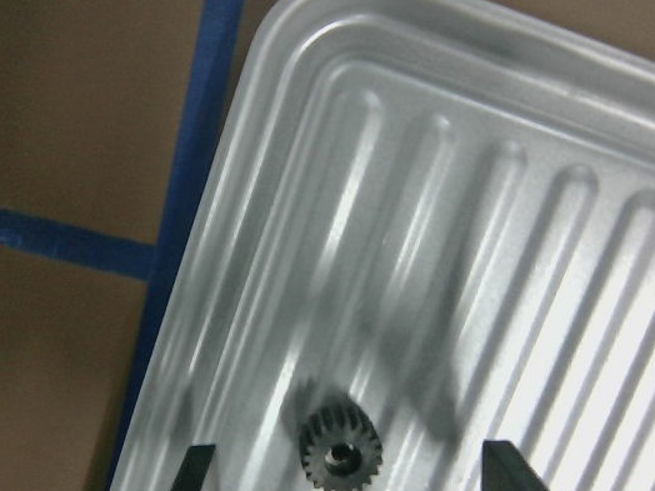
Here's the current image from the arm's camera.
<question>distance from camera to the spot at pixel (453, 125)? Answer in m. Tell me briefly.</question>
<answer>Relative to the camera, the spot at pixel (453, 125) sits at a depth of 0.152 m.</answer>
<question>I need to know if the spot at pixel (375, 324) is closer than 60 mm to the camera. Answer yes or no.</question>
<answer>no</answer>
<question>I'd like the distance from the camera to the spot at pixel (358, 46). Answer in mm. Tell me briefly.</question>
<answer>The distance between the lens and the spot at pixel (358, 46) is 147 mm.</answer>
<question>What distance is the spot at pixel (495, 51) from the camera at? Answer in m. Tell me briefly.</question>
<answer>The spot at pixel (495, 51) is at a depth of 0.148 m.</answer>
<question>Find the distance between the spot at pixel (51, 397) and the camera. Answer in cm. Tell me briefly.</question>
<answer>From the lens, the spot at pixel (51, 397) is about 15.7 cm away.</answer>
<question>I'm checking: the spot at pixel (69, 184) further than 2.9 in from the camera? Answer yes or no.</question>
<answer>yes</answer>
